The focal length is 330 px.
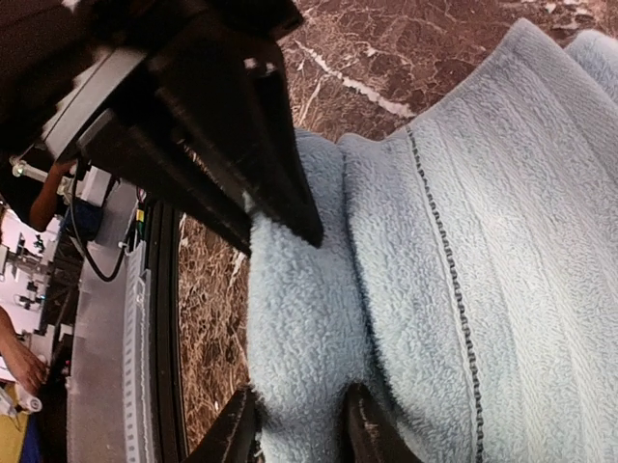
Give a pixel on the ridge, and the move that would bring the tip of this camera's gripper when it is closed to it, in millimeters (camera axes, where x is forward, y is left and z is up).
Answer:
(299,328), offset (-7, 0, 26)

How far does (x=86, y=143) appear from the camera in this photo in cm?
7.9

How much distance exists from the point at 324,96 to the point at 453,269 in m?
0.145

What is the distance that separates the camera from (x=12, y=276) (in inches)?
87.61

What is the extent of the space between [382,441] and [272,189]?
2.82 inches

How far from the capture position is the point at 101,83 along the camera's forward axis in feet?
0.237

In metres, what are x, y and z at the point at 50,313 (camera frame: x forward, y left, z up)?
(2.343, 2.252, -0.732)

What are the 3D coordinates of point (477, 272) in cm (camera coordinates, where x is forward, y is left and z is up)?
(8.6, -5.1, -1.2)

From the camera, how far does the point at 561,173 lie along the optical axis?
7.3 centimetres

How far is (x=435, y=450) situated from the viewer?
7.2 cm

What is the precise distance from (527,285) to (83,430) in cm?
56.6

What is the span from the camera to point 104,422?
0.971 feet

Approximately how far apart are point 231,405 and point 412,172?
0.312ft

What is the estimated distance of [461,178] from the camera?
98mm

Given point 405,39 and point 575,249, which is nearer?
point 575,249

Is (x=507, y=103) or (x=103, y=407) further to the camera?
(x=103, y=407)

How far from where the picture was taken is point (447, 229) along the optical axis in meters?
0.096
